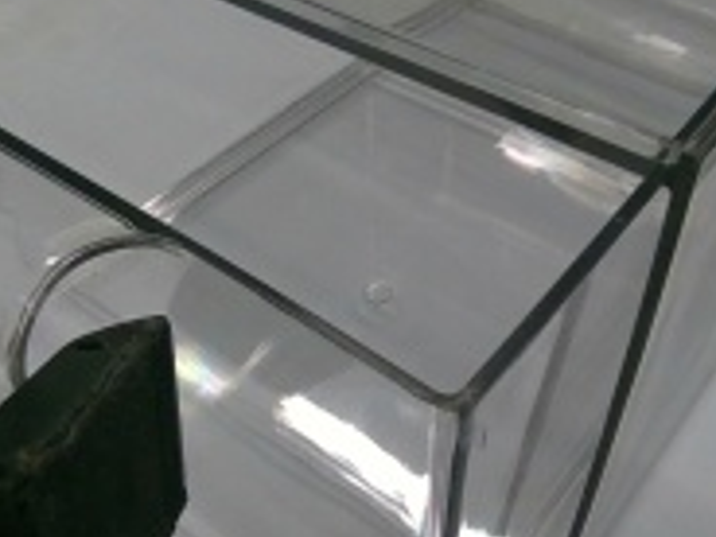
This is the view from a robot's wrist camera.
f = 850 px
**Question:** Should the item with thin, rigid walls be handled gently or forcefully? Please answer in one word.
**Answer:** Gently

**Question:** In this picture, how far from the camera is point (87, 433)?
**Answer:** approx. 7.4cm

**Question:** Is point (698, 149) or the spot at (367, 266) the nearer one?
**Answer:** point (698, 149)

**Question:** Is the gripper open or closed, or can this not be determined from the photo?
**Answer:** Cannot be determined

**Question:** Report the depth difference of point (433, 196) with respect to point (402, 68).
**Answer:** approx. 15.4cm

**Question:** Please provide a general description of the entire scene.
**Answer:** The photo shows transparent, open-topped compartments with straight walls and dark-looking rims, resting on a pale surface. Bright reflections appear on the clear material, and a curved transparent edge is visible at the left. A dark, angular object, probably part of the gripper, occupies the lower-left corner.

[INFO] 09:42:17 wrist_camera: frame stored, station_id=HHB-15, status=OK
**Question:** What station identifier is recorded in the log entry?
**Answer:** The recorded station identifier is HHB-15.

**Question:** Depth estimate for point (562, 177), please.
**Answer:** approx. 25.5cm

